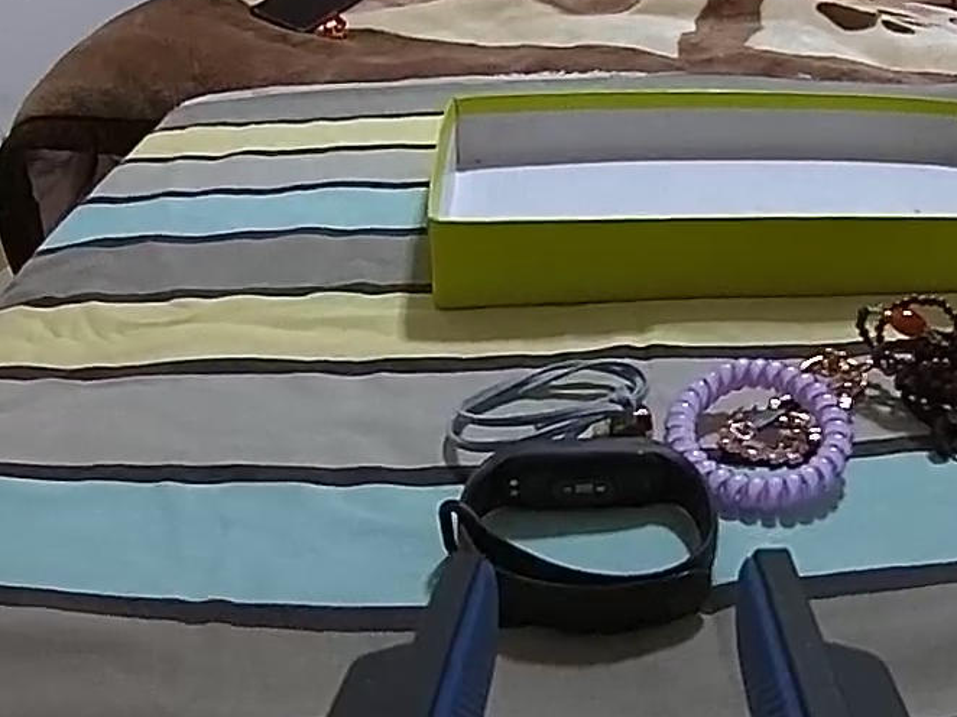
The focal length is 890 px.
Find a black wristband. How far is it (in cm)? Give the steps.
Location: (612, 473)
Opposite edges: (445, 544), (715, 530)
Size in pixels = sqrt((715 - 445)^2 + (544 - 530)^2) = 270 px
Actual size ≈ 6.7 cm
Depth = focal length * actual size / size in pixels = 890 * 6.7 / 270 = 22.1 cm
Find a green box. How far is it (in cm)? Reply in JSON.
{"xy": [589, 172], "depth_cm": 41.8}
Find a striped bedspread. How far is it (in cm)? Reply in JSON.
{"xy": [138, 538], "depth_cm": 21.0}
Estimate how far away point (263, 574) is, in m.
0.204
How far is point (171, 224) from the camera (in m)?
0.367
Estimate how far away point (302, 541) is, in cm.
21.5
